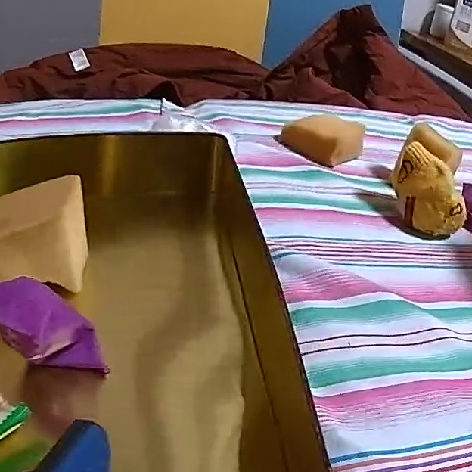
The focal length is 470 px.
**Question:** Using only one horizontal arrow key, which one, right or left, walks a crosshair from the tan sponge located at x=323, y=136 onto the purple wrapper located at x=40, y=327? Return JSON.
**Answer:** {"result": "left"}

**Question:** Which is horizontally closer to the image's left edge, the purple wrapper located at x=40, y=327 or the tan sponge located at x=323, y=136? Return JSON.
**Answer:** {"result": "the purple wrapper"}

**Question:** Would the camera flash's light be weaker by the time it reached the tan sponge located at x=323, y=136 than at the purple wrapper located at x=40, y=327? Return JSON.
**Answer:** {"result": "yes"}

